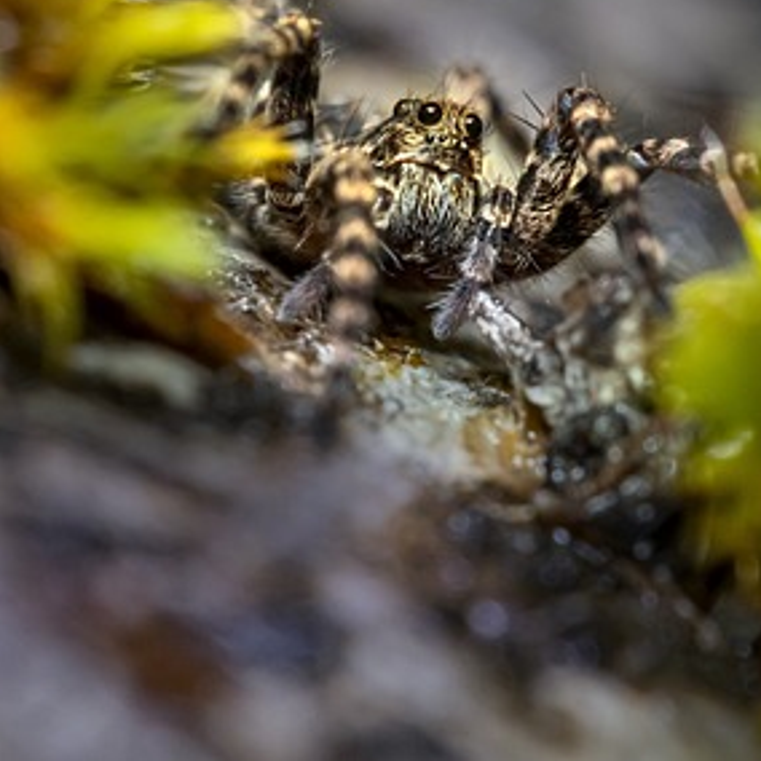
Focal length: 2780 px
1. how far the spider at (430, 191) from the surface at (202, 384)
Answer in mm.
16
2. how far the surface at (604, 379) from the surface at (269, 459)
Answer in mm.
7
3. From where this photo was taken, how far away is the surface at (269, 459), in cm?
4.6
